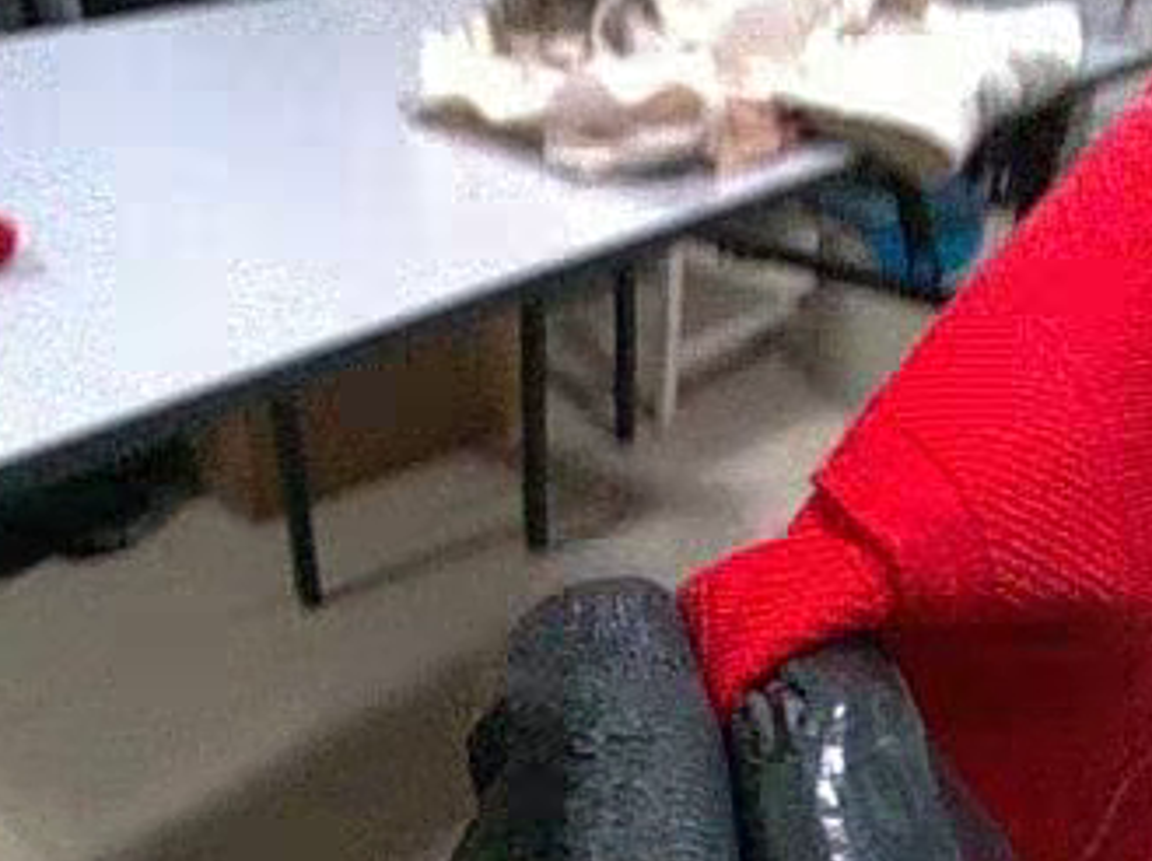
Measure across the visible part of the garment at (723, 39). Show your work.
True size: about 36.6 cm
Edges: (494, 1), (1043, 94)
Apparent size = sqrt((1043 - 494)^2 + (94 - 1)^2) = 557 px
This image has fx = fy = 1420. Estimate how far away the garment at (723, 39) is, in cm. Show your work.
Distance from the camera = focal length * true size / apparent size = 1420 * 36.6 / 557 = 93.3 cm
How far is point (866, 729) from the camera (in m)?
0.07
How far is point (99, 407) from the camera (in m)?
0.54
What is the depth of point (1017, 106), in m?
0.91
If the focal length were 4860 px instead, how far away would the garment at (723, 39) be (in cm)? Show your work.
Distance from the camera = focal length * true size / apparent size = 4860 * 36.6 / 557 = 319.3 cm
